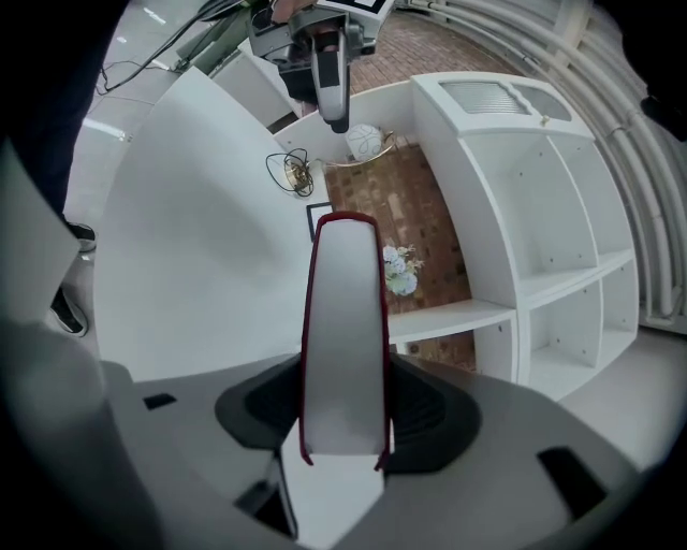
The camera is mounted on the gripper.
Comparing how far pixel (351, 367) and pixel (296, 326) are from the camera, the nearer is pixel (351, 367).
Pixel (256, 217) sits thirty-six centimetres from the camera.
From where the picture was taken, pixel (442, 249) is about fifty-six centimetres away.
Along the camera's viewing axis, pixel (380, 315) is nine centimetres out.
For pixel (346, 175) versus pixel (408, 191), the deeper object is pixel (346, 175).
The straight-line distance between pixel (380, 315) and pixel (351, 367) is three centimetres.
